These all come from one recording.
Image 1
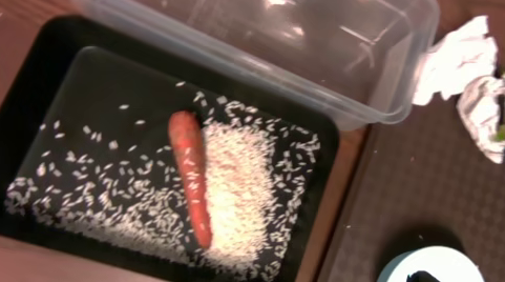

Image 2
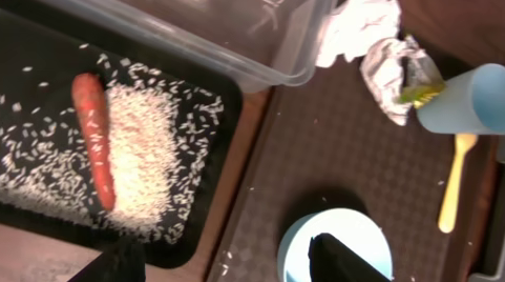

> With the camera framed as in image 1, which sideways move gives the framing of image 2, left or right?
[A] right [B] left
A
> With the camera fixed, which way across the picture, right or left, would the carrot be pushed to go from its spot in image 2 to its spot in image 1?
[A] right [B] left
A
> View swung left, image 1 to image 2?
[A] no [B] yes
A
